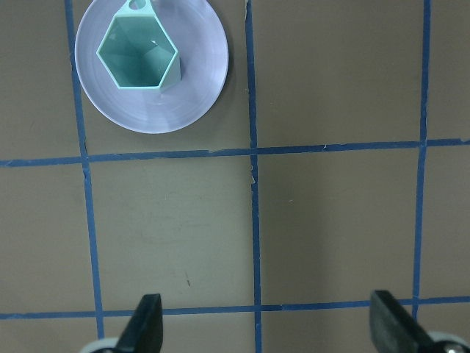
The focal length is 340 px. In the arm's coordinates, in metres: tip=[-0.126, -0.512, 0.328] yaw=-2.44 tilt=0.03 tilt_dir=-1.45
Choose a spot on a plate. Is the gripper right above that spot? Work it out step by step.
Plate: at (192, 23)
Where the gripper would land: (244, 196)
Offset right in the image ≈ -0.067 m
Offset up in the image ≈ 0.238 m
Image right, in the arm's axes = (cos(yaw), sin(yaw)) = (cos(-2.44), sin(-2.44)) = (-0.764, -0.645)
Image up, in the arm's axes = (-sin(yaw), cos(yaw)) = (0.645, -0.764)
Move = offset right × image right + offset up × image up = -0.067 × (-0.764, -0.645) + 0.238 × (0.645, -0.764) = (0.205, -0.139) m
Target = tip + move = (-0.126, -0.512) + (0.205, -0.139) = (0.079, -0.651) m
Length of the move = √(0.205² + (-0.139)²) = 0.248 m
Lined up (within 0.02 m)? 0.248 ≥ 0.02, so no
